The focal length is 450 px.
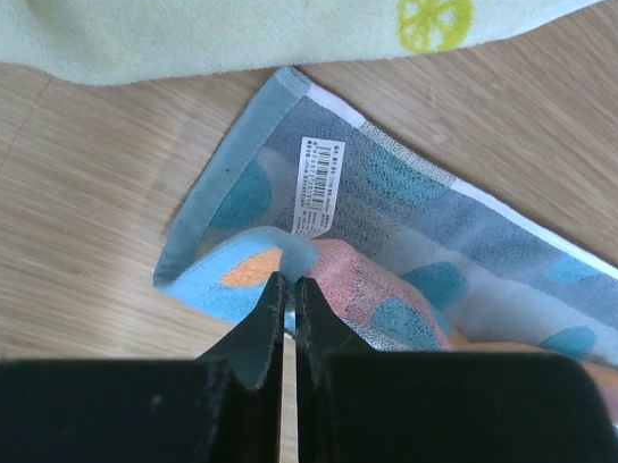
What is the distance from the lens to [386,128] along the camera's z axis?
20.5cm

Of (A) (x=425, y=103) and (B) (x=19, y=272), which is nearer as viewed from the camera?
(A) (x=425, y=103)

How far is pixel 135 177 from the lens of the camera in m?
0.20

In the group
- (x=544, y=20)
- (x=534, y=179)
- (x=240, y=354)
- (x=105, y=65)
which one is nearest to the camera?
(x=240, y=354)

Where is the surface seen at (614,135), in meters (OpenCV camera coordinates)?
(0.153, -0.048, 0.222)

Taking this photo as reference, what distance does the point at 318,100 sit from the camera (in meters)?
0.19

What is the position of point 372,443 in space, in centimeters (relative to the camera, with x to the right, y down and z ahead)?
(0.4, 1.5, 3.1)

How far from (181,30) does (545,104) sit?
165mm

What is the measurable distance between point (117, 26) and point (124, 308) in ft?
0.51

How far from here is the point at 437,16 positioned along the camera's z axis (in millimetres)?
166

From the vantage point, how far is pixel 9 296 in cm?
23.6

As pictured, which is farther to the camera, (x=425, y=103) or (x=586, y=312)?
(x=586, y=312)

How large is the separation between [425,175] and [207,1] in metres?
0.12

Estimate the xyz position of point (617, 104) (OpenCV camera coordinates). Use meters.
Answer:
(0.148, -0.061, 0.212)

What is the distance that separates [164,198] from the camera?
21.2cm

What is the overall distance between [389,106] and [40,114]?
0.15m

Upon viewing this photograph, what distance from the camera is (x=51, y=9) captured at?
150 millimetres

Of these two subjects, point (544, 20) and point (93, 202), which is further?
point (93, 202)

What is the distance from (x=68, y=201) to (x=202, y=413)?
207 mm

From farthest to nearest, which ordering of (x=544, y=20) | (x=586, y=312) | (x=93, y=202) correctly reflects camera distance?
(x=586, y=312) > (x=93, y=202) > (x=544, y=20)

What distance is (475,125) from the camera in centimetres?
21.0

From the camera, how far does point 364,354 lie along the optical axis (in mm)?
35

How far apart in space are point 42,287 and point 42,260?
0.77 inches
